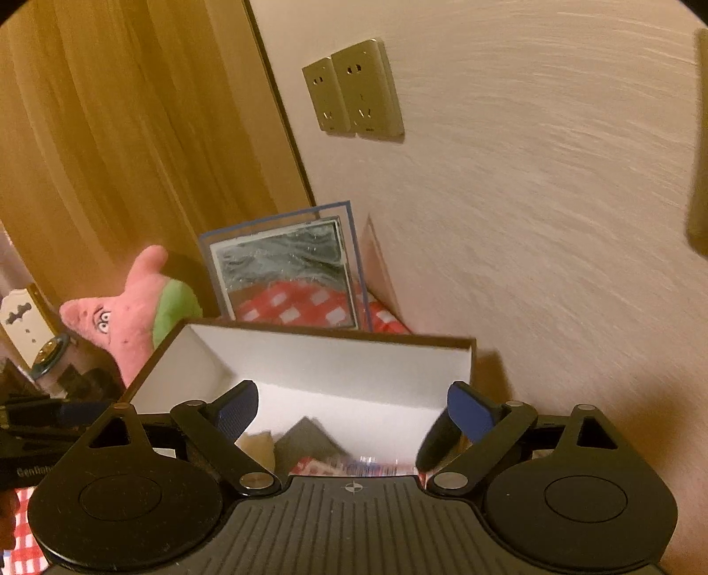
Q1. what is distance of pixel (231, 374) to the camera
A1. Pixel (231, 374) lies at roughly 43.2 centimetres from the camera.

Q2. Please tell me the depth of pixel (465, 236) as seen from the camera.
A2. From the lens, pixel (465, 236) is about 23.7 centimetres away.

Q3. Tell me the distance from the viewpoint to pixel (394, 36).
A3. Judging by eye, pixel (394, 36) is 17.5 centimetres from the camera.

